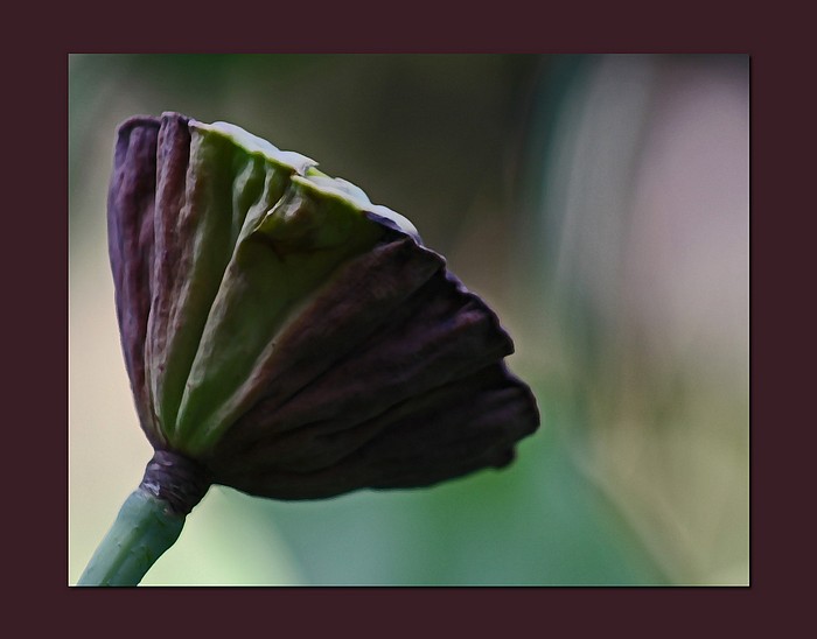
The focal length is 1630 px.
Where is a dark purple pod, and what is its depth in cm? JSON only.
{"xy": [298, 323], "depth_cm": 31.0}
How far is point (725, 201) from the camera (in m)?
0.46
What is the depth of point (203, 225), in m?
0.31
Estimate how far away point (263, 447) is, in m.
0.32
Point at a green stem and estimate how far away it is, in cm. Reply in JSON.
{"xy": [134, 541], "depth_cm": 31.0}
